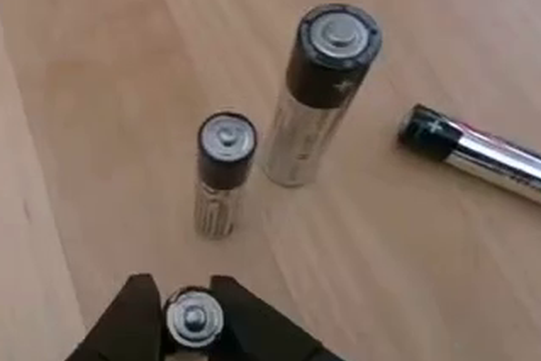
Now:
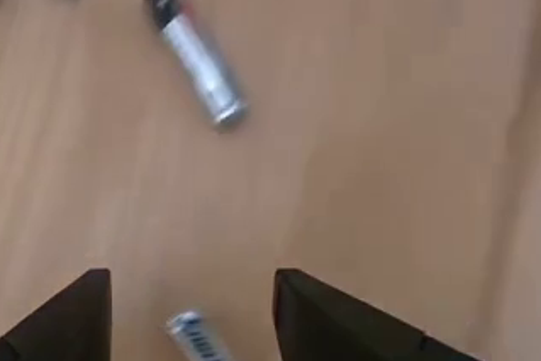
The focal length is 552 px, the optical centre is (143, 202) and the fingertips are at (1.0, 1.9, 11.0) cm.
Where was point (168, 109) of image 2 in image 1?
[492, 223]
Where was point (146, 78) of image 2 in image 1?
[438, 210]
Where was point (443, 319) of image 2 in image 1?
out of view
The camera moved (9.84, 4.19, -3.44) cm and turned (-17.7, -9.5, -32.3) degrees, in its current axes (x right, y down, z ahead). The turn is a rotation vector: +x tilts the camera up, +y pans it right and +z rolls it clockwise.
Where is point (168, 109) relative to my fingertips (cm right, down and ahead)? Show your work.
Same point in image 1: (492, 223)
Lens distortion: small
Without the rotation = (492, 223) rotated by (17.7, 9.5, 32.3) degrees = (596, 284)
Disparity in x = 596 - 168 = 428 px
Pixels from centre = 596 - 143 = 453 px
Depth = (focal length · move right - pixels from centre · move ahead) / disparity = (552 · 9.84 - 453 · (-3.44)) / 428 = (5431.68 - (-1558.32)) / 428 = 6990 / 428 = 16.3 cm
Right of the camera = (x - centre x) · depth / focal length = (168 - 143) · 16.3 / 552 = 0.7 cm
Down from the camera = (y - centre y) · depth / focal length = (109 - 202) · 16.3 / 552 = -2.7 cm
Offset = (right, down, depth) - fingertips = (0.7, -2.7, 16.3) - (1.0, 1.9, 11.0) = (-0.3, -4.6, 5.3) cm
Would the fingertips close on that exact spot? no
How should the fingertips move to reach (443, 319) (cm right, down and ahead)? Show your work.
Same point in image 1: out of view, so can't triangulate
Depth by eye ≈ 14.0 cm
Right of the camera = (x - centre x) · depth / focal length = (443 - 143) · 14.0 / 552 = 7.6 cm
Down from the camera = (y - centre y) · depth / focal length = (319 - 202) · 14.0 / 552 = 3.0 cm
Offset = (right, down, depth) - fingertips = (7.6, 3.0, 14.0) - (1.0, 1.9, 11.0) = (6.6, 1.1, 3.0) cm
Would the fingertips close on that exact spot? no
